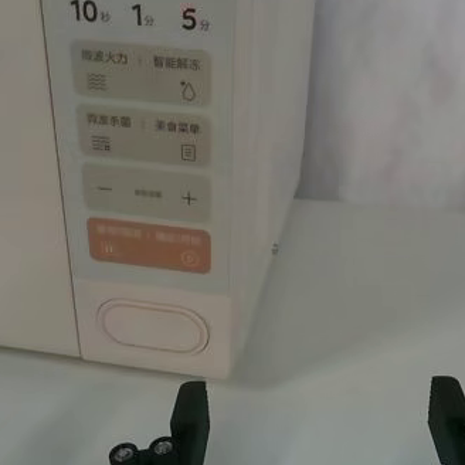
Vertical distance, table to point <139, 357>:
20 mm
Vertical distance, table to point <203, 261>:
82 mm
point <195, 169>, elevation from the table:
127 mm
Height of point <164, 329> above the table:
41 mm
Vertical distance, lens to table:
216 mm
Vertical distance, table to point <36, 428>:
0 mm
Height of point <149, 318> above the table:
46 mm
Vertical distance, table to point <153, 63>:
171 mm
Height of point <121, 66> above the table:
168 mm
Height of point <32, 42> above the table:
175 mm
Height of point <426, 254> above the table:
0 mm
